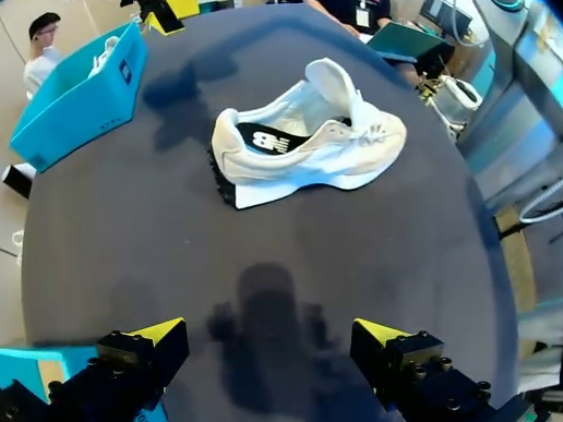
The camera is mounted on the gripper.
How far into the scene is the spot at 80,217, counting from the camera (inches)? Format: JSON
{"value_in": 11}

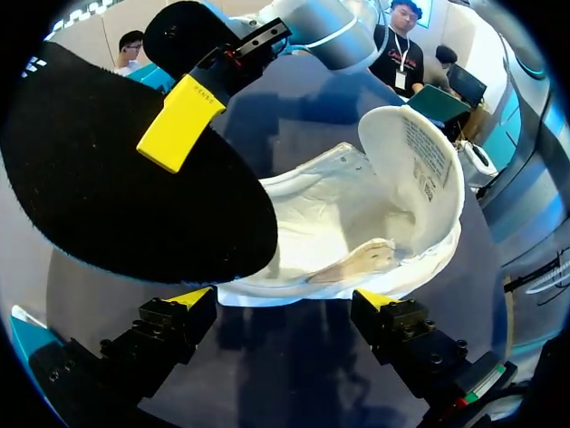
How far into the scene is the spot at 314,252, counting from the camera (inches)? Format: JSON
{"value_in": 7}

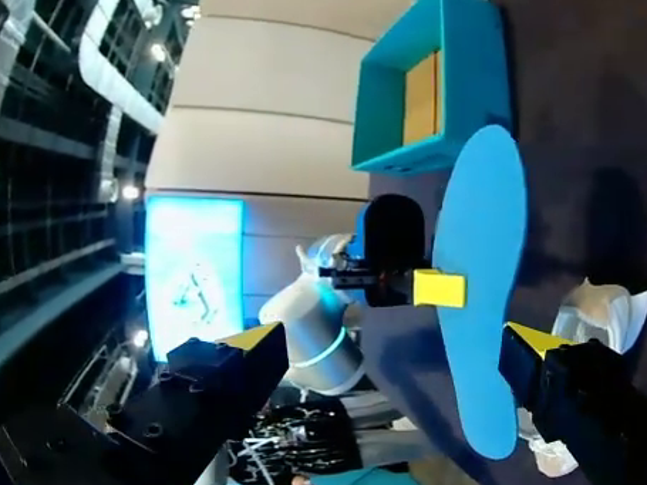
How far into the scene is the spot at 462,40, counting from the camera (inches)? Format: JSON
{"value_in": 13}

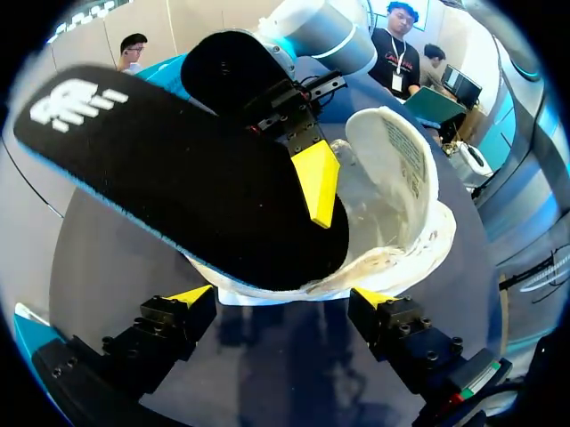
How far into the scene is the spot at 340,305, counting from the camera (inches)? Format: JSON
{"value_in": 7}

